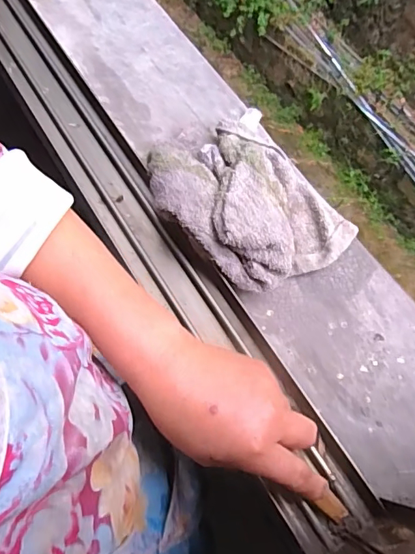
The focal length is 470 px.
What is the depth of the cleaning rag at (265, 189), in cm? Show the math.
Edges: (188, 132), (308, 273)
Actual span ≈ 17.4 cm
Apparent span = √((308 - 188)² + (273 - 132)²) = 185 px
Distance from the camera = focal length × actual span / apparent span = 470 × 17.4 / 185 = 44.2 cm
